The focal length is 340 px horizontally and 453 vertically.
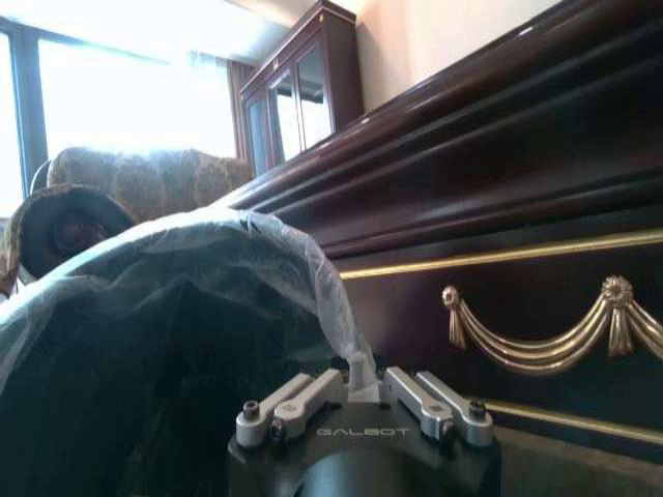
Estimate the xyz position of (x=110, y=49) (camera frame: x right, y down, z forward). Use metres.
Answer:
(-2.216, -1.544, 3.366)

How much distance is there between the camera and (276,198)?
1.419 feet

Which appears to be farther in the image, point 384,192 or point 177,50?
point 177,50

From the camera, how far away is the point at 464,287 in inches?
11.42

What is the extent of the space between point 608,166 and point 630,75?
40 mm

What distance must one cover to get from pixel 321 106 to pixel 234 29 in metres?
1.12

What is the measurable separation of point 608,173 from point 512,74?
0.08 meters

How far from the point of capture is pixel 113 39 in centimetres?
328.9

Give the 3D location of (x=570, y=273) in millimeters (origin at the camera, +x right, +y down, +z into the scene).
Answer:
(165, 10, 233)

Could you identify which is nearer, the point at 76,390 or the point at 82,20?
the point at 76,390

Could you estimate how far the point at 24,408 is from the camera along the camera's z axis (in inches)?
7.95

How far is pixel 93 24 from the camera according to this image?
3.05m

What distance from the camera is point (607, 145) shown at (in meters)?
0.21

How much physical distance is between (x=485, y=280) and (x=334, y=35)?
294.5 centimetres

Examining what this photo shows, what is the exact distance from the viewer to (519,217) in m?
0.25

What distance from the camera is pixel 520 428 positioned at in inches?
10.36

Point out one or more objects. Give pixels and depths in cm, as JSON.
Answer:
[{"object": "trash bin", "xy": [155, 343], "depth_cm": 25.2}]

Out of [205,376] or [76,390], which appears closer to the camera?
[76,390]
